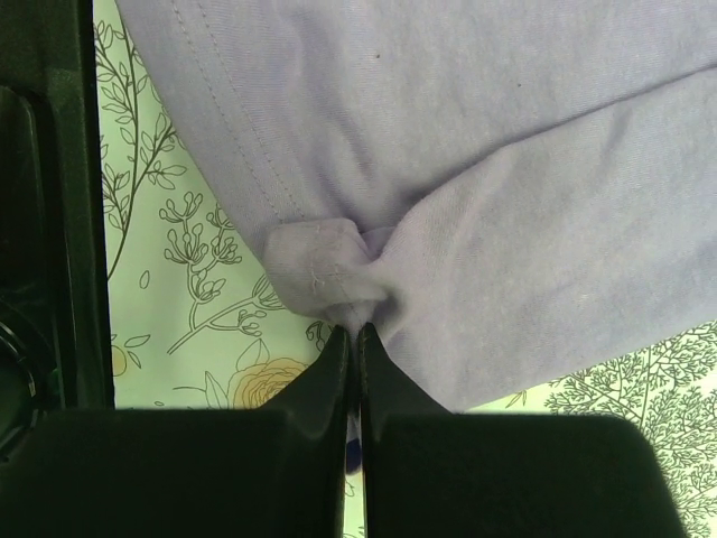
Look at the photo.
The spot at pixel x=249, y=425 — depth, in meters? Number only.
0.033

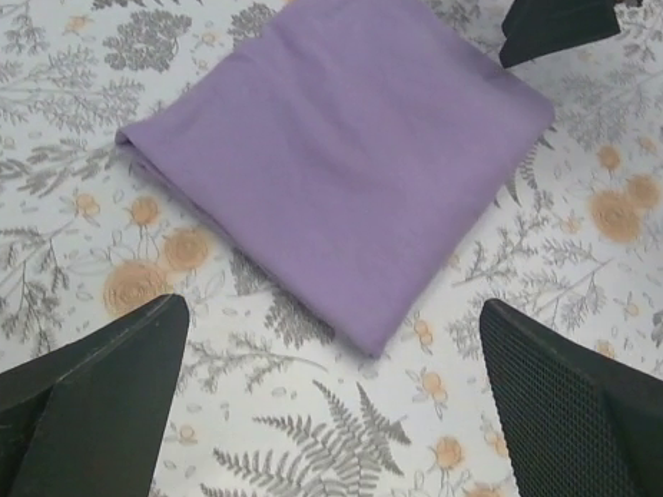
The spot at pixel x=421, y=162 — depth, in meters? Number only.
0.391

